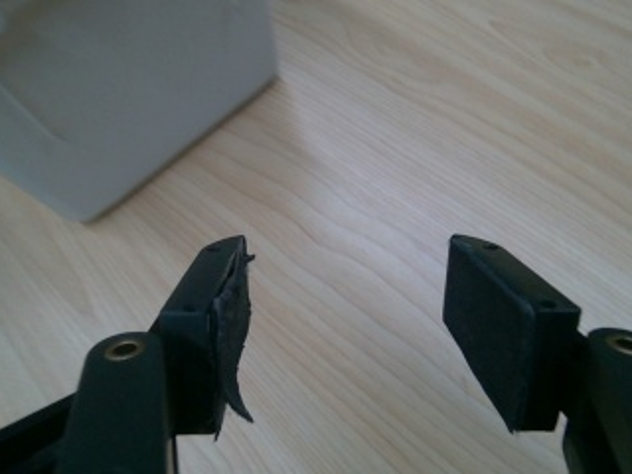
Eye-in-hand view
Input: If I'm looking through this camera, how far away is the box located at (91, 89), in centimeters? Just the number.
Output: 18.2
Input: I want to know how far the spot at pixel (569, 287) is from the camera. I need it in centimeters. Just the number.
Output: 20.0
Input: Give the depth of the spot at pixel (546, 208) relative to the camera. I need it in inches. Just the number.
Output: 8.6
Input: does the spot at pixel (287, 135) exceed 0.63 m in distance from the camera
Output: no
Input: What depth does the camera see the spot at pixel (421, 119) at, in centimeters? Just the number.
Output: 24.8
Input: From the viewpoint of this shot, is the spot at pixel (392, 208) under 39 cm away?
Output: yes
